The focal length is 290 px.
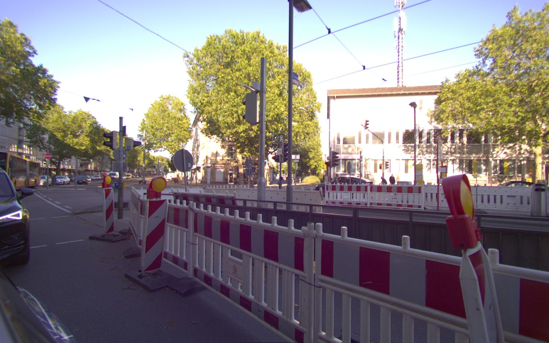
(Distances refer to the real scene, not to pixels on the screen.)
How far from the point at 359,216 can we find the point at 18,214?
9.91m

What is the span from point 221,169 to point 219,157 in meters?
2.37

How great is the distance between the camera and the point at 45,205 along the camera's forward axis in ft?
46.1

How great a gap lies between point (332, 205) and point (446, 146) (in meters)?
38.4

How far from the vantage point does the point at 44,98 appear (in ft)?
113

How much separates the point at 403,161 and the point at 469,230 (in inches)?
1252

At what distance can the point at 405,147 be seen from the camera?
3679 centimetres

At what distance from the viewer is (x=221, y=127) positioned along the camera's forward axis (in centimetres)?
3815

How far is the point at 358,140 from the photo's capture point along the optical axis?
40485mm

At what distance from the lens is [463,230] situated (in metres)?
8.03

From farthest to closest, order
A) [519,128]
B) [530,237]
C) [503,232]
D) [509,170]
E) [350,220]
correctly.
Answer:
[509,170] > [519,128] > [350,220] > [503,232] > [530,237]

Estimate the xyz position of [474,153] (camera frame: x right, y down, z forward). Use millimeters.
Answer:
(25262, -1998, 35220)

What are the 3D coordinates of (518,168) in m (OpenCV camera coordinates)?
(30.16, -0.28, 34.64)

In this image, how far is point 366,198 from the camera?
1387 cm

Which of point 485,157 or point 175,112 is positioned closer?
point 485,157

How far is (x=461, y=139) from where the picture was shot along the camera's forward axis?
35.6 metres

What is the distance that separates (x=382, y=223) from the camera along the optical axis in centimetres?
927

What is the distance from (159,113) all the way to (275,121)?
1245 inches

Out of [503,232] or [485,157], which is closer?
[503,232]

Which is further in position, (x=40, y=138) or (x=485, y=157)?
(x=40, y=138)

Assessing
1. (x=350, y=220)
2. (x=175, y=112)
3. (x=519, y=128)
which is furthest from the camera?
(x=175, y=112)

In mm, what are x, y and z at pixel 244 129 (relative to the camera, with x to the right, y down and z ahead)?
(-3095, -4678, 33663)

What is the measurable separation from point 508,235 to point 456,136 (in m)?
33.5
